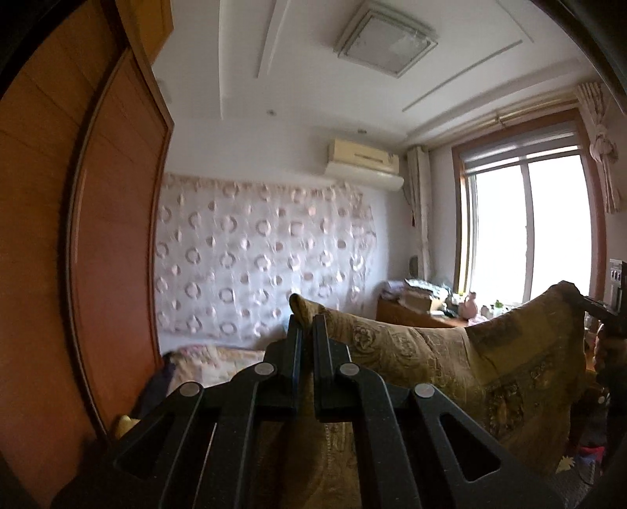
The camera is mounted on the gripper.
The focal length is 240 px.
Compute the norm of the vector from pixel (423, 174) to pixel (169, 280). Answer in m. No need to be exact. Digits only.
2.68
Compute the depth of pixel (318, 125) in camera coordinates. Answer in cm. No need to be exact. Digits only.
220
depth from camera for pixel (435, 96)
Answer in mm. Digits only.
1402
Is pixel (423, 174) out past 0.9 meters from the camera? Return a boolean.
True
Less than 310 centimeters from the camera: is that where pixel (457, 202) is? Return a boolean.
True
